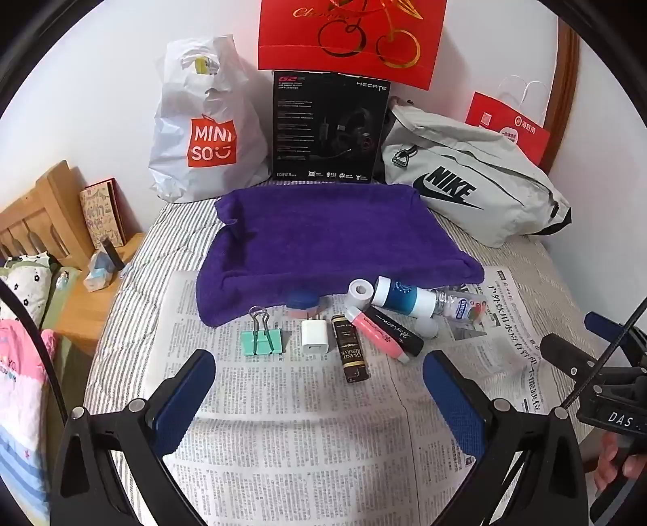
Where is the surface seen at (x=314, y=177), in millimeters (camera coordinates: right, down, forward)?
(-11, -215, 485)

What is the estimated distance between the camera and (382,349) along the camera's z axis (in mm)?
257

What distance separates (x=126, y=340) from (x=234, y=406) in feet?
0.557

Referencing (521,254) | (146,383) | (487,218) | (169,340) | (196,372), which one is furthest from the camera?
(521,254)

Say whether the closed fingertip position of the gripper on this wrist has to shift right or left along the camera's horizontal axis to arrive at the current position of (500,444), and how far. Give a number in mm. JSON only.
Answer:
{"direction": "right", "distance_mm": 52}

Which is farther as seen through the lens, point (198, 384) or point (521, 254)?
point (521, 254)

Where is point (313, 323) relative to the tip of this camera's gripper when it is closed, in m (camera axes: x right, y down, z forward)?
(-0.006, 0.009, 0.124)

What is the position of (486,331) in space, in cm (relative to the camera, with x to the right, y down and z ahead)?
(23.1, 7.0, 28.3)

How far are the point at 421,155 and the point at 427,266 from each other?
0.853 feet

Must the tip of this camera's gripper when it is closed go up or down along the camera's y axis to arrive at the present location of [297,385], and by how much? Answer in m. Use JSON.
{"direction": "down", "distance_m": 0.069}

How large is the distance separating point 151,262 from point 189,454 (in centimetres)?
28.6

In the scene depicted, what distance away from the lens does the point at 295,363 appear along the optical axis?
0.815 ft

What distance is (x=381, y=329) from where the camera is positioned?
0.265m

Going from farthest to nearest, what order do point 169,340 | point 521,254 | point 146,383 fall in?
point 521,254 > point 169,340 > point 146,383

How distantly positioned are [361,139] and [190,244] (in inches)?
14.37

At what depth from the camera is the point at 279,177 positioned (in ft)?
1.572

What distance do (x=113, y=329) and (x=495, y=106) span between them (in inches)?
31.39

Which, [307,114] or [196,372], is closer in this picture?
[196,372]

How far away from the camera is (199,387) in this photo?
0.085 m

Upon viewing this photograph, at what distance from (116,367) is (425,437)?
0.354 metres

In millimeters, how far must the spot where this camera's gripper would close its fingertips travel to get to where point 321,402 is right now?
121

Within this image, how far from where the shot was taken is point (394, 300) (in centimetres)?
27.6

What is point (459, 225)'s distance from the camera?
42.6 cm

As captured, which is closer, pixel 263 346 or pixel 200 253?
pixel 263 346

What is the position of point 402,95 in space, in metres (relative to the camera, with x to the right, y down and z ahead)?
(0.182, -0.409, 0.412)

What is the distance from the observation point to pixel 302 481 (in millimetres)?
162

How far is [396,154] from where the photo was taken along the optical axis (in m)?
0.441
